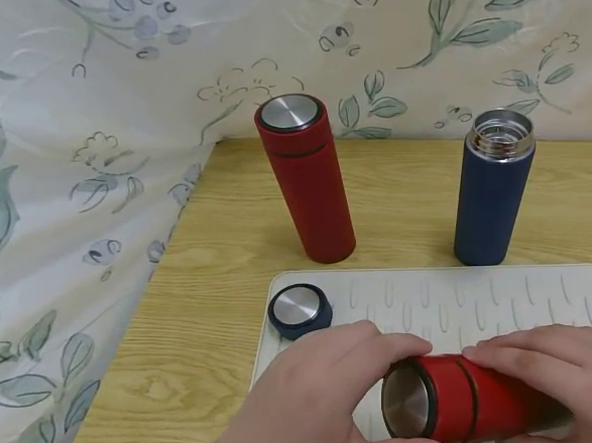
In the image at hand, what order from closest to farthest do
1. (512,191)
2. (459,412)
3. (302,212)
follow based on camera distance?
(459,412) → (512,191) → (302,212)

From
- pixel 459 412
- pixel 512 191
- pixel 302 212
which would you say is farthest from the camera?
pixel 302 212

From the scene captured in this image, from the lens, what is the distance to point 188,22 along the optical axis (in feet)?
1.64

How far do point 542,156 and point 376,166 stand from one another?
24.6cm

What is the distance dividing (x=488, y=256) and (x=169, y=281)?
0.39 m

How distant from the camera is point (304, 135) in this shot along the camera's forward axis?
0.44 meters

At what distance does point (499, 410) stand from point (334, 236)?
1.043ft

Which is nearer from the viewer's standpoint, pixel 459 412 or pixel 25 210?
pixel 459 412

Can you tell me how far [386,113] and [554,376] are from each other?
1.692 ft

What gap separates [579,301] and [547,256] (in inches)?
2.95

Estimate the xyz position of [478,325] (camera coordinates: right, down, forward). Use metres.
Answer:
(0.196, 0.125, 0.481)

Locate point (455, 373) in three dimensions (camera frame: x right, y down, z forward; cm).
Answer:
(9.6, 10.4, 27.4)

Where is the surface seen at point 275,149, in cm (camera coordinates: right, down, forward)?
(-1.7, -7.3, 45.2)

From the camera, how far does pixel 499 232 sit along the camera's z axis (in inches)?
19.50

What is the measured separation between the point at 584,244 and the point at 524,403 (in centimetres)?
33.2

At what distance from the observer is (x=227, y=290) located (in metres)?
0.60

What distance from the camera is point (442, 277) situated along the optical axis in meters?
0.53

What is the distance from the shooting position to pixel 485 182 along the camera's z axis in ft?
1.45

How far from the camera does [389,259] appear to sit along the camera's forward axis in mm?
571

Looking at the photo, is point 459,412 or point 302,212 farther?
point 302,212

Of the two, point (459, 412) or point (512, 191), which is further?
point (512, 191)

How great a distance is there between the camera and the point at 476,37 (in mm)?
560

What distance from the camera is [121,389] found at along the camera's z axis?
53.7 cm
